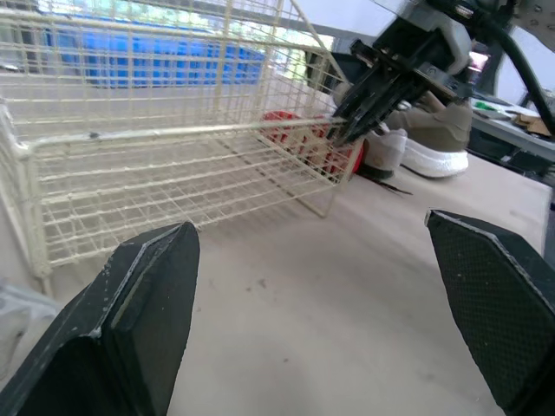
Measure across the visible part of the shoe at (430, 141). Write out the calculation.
Real size: about 9.2 cm
Opposite edges: (428, 113), (434, 177)
Size in pixels = sqrt((434 - 428)^2 + (177 - 113)^2) = 64 px
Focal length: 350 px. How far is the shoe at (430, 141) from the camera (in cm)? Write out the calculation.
Distance = focal length * real size / size in pixels = 350 * 9.2 / 64 = 50.3 cm
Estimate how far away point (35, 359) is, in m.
0.06
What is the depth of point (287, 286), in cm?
23.7
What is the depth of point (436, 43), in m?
0.23
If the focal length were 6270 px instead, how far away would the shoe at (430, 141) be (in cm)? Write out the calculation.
Distance = focal length * real size / size in pixels = 6270 * 9.2 / 64 = 901.3 cm
